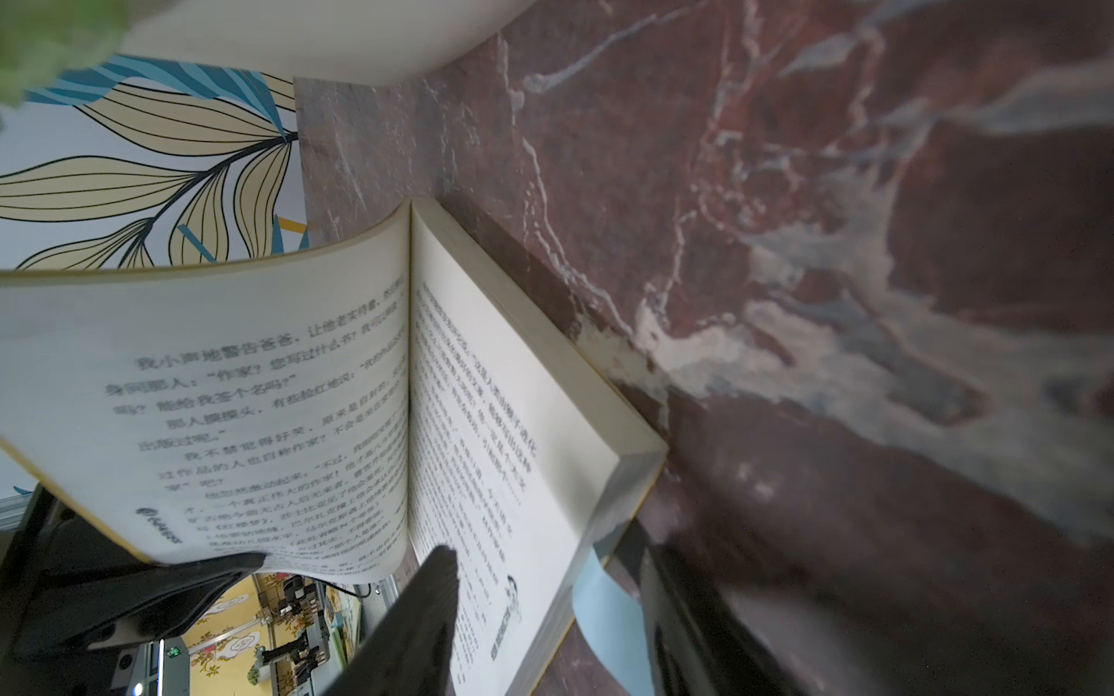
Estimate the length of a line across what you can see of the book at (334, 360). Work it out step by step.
Real span: about 16.3 cm
Opposite edges: (253, 551), (402, 203)
Span in pixels = sqrt((402 - 253)^2 + (551 - 203)^2) = 379 px
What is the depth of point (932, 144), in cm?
4.8
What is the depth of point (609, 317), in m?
0.098
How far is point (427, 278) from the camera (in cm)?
15.2
